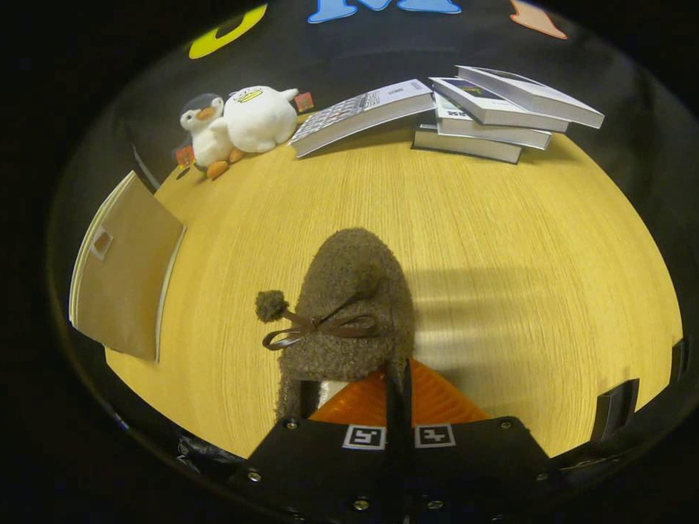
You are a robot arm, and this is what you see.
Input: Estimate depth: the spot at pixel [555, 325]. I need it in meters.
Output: The depth is 0.153 metres.
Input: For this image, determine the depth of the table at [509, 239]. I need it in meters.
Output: Roughly 0.208 metres from the viewpoint.
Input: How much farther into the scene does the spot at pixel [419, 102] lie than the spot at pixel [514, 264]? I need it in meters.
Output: Estimated 0.065 metres.
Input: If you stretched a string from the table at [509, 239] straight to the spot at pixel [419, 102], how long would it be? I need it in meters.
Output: roughly 0.256 metres
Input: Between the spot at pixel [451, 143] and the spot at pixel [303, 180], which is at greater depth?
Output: That would be the spot at pixel [303, 180].
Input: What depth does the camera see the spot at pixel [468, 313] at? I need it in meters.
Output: About 0.188 metres from the camera.
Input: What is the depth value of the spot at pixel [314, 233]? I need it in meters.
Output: 0.280 metres, roughly.
